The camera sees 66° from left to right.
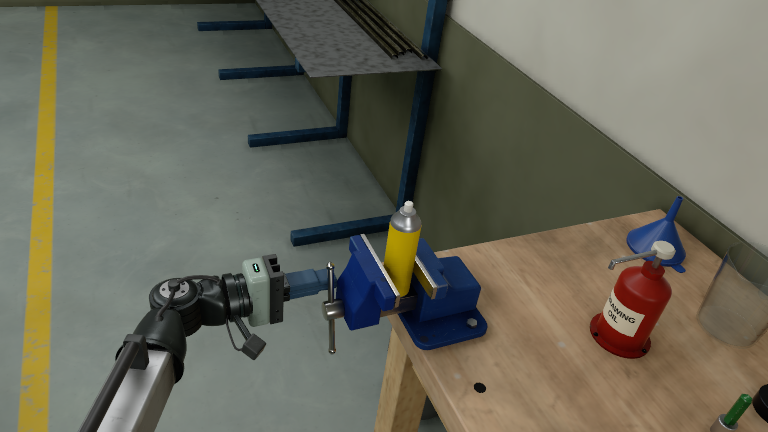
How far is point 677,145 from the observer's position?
1.284 m

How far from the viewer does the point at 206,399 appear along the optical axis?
5.973ft

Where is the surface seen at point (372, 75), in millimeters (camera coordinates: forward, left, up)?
(2749, 53, 648)

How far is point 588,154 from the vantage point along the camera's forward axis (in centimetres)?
152.2

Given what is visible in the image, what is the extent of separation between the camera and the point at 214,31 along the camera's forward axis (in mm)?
4175

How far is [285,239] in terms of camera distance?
2465mm

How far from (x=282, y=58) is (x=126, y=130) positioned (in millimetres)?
1278

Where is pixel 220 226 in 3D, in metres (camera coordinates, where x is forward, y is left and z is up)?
(2.485, 0.681, -0.044)

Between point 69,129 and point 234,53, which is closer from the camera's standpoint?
point 69,129

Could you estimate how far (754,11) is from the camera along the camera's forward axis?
1088 mm

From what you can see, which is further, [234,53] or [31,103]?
[234,53]

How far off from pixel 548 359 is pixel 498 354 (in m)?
0.080

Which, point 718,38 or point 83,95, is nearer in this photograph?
point 718,38

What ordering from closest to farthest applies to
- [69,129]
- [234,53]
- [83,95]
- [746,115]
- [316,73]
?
1. [746,115]
2. [316,73]
3. [69,129]
4. [83,95]
5. [234,53]

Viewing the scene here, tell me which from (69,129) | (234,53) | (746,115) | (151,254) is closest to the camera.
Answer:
(746,115)

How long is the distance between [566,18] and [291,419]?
1.376 meters

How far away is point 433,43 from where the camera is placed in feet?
6.937

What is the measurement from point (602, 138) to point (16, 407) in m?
1.787

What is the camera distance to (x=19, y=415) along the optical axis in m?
1.709

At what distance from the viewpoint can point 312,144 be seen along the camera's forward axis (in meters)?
3.099

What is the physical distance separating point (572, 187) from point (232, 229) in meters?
1.442

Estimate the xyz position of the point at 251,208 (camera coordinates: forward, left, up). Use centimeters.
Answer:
(260.6, 57.9, 3.3)

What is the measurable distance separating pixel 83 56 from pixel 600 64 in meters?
3.254
